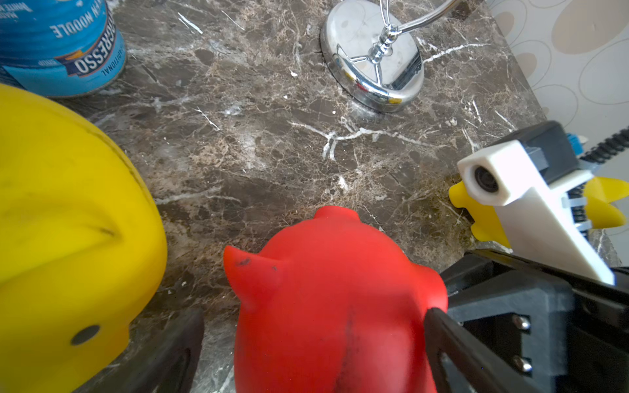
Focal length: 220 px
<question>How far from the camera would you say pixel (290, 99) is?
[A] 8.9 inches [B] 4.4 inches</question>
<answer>A</answer>
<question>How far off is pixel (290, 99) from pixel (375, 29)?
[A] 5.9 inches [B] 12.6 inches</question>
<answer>A</answer>
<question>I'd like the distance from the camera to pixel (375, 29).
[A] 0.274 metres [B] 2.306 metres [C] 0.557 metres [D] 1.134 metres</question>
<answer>A</answer>
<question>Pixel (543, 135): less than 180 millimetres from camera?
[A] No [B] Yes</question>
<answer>B</answer>
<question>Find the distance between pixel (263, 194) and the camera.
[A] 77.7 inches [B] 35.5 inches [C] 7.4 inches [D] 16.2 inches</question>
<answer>C</answer>
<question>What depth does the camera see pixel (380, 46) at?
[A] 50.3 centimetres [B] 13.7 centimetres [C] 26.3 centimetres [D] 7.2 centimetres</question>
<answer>C</answer>
